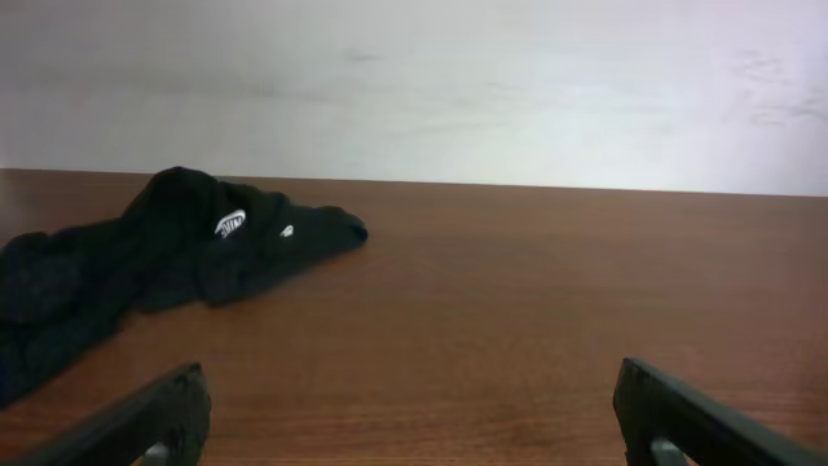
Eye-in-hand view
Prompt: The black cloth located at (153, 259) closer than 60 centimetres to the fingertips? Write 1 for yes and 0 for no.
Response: 1

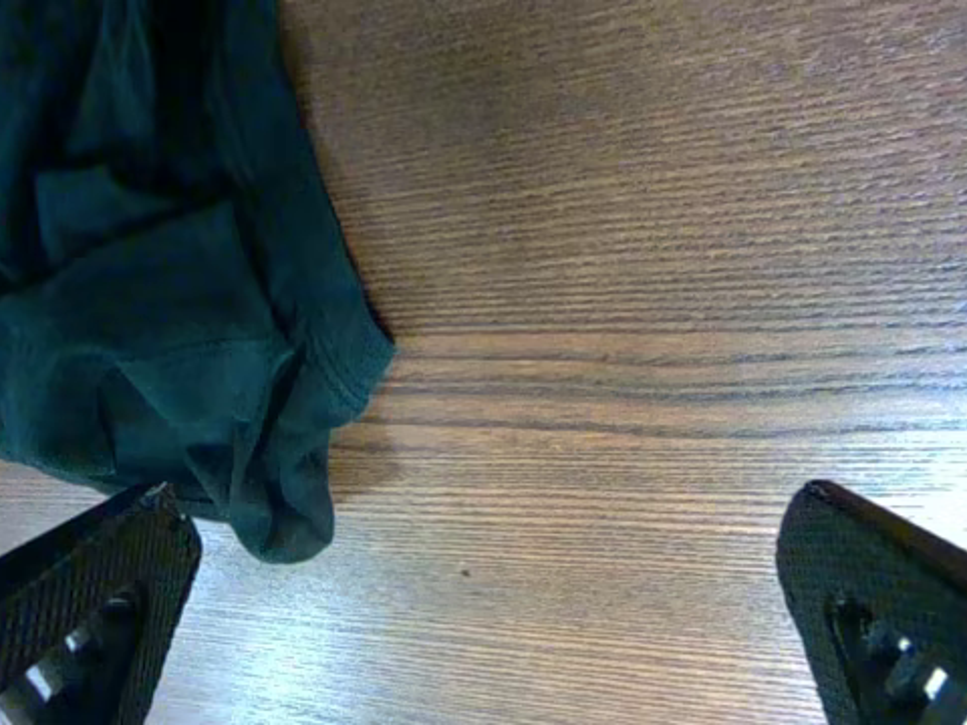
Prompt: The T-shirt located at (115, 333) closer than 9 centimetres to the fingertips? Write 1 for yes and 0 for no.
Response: 0

